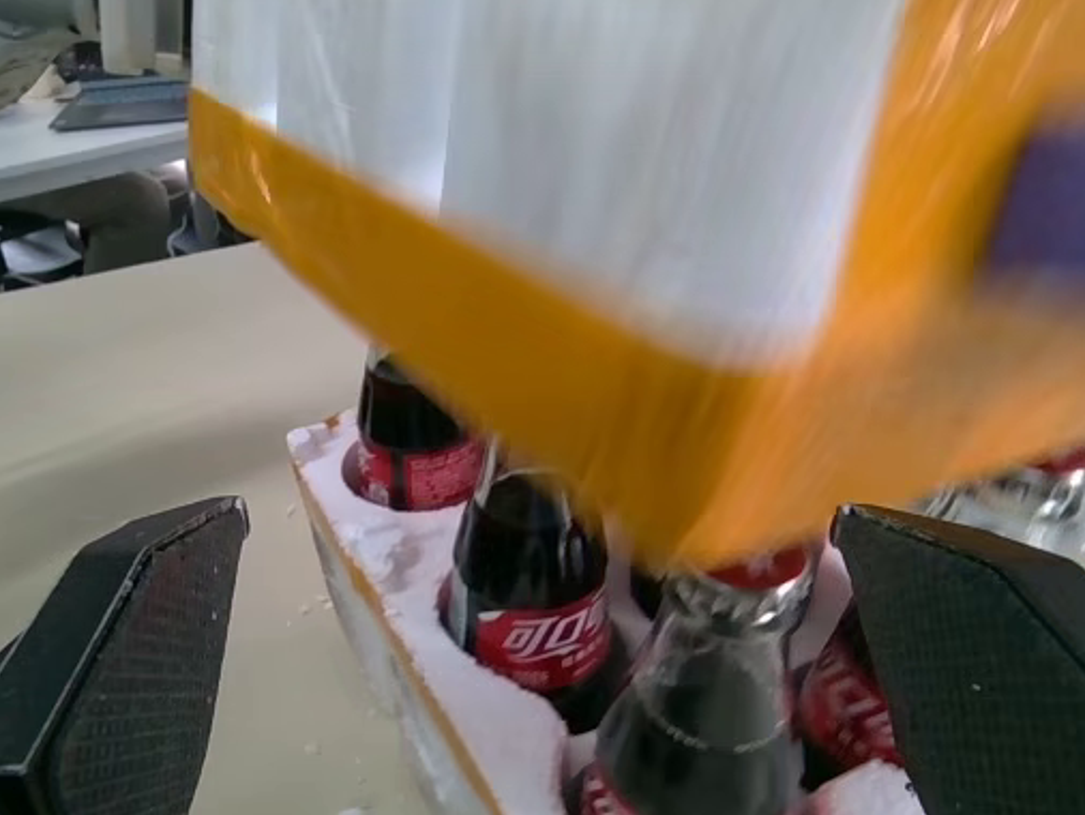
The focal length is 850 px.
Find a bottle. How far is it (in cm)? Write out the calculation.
Pixel: (689, 792)
Edge pixels: (603, 721), (787, 730)
Apparent span = √((787 - 603)² + (730 - 721)²) = 184 px
Real span ≈ 4.1 cm
Distance from the camera = focal length × real span / apparent span = 850 × 4.1 / 184 = 18.9 cm
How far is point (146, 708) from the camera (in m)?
0.072
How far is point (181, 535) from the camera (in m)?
0.083
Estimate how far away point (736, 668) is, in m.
0.171
